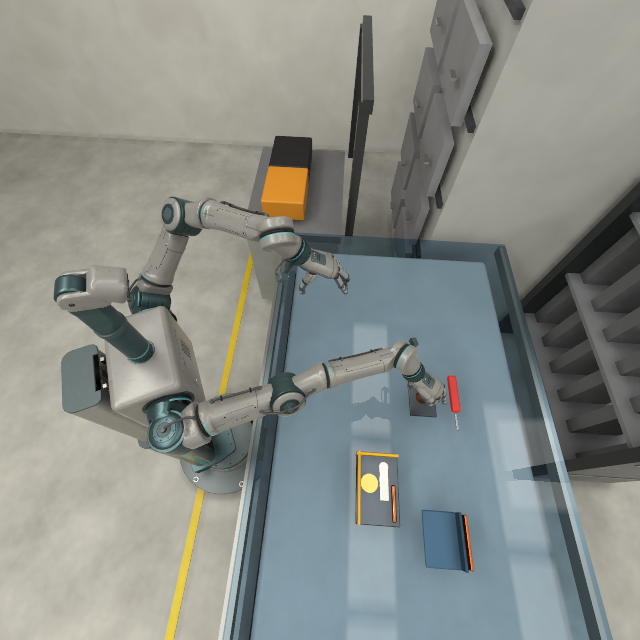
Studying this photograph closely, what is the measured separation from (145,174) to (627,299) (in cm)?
356.8

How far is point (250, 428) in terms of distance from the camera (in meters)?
1.81

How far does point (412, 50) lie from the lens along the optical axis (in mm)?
2505

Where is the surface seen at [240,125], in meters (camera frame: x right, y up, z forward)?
(-0.741, 1.814, 3.093)

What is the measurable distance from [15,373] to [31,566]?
1111 mm

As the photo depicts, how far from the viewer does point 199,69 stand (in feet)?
8.89

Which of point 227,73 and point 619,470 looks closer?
point 619,470

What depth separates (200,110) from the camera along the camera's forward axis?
9.833 feet

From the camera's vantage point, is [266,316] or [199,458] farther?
[266,316]

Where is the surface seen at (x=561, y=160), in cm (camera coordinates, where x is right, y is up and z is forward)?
(90.9, 60.0, 124.8)

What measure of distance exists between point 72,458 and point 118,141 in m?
2.96

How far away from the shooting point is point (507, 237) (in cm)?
160.5

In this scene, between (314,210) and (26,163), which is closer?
(314,210)

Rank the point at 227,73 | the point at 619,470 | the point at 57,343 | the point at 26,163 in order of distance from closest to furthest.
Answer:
the point at 619,470 < the point at 57,343 < the point at 227,73 < the point at 26,163

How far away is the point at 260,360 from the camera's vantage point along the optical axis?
84.69 inches

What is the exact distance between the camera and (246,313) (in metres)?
2.32

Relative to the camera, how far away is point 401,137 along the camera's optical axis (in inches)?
121.69

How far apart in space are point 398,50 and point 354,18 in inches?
15.49

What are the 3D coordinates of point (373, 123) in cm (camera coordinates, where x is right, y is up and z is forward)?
(48.3, 177.5, 299.6)

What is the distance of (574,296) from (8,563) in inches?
120.45

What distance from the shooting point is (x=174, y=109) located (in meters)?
3.00

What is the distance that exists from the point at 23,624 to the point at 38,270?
7.045 ft

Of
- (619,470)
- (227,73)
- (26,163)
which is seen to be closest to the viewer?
(619,470)
